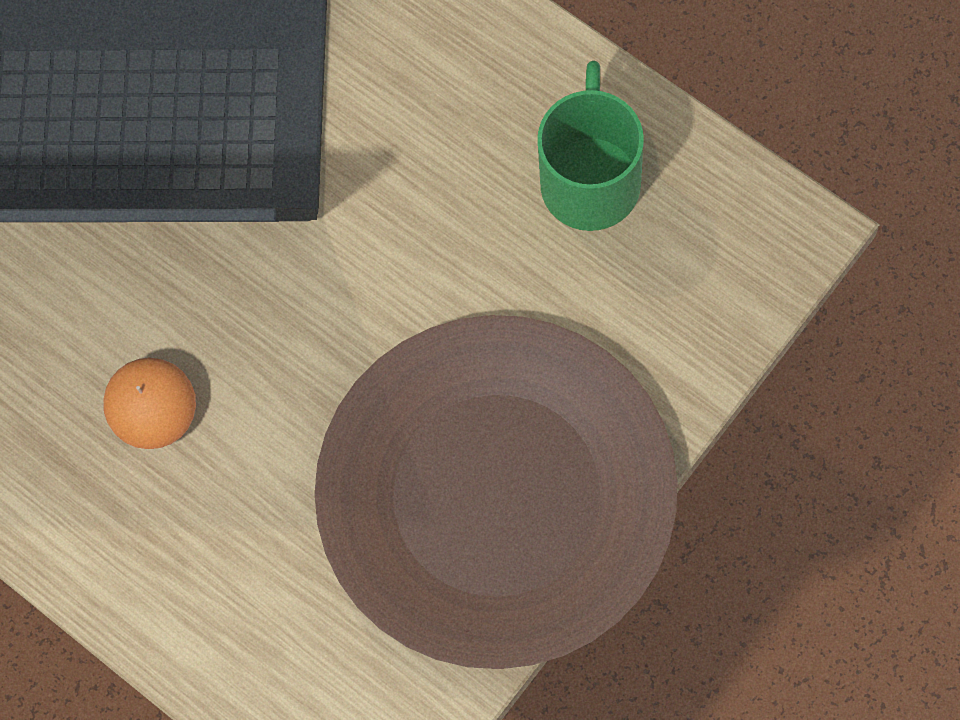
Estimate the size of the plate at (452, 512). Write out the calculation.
True size: about 24.9 cm
Endpoints: (334, 572), (657, 411)
Apparent size = sqrt((657 - 334)^2 + (572 - 411)^2) = 361 px
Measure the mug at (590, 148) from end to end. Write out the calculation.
True size: about 11.7 cm
Endpoints: (586, 67), (595, 230)
Apparent size = sqrt((595 - 586)^2 + (230 - 67)^2) = 163 px
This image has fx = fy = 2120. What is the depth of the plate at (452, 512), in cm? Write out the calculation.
Distance from the camera = focal length * true size / apparent size = 2120 * 24.9 / 361 = 146.2 cm
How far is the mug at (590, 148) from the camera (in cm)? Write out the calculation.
Distance from the camera = focal length * true size / apparent size = 2120 * 11.7 / 163 = 152.2 cm
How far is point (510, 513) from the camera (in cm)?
147.4
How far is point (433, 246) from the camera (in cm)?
153.9
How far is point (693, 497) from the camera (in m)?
2.183
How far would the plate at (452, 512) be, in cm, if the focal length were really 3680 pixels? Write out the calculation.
Distance from the camera = focal length * true size / apparent size = 3680 * 24.9 / 361 = 253.8 cm
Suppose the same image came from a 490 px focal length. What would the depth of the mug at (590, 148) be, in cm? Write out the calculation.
Distance from the camera = focal length * true size / apparent size = 490 * 11.7 / 163 = 35.2 cm
